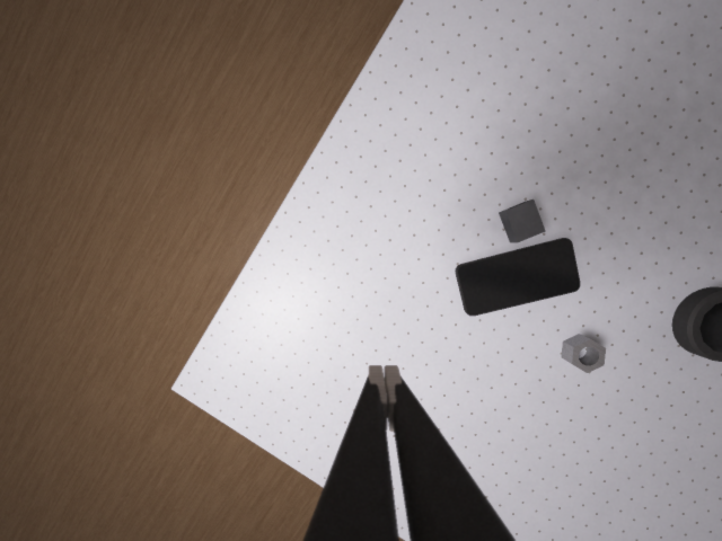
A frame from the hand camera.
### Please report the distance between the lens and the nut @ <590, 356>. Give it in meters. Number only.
0.350

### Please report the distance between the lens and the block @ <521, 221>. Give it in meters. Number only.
0.327

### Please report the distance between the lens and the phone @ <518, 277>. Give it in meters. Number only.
0.346

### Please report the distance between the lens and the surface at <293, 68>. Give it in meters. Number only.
1.037

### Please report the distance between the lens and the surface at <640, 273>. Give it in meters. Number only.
0.345

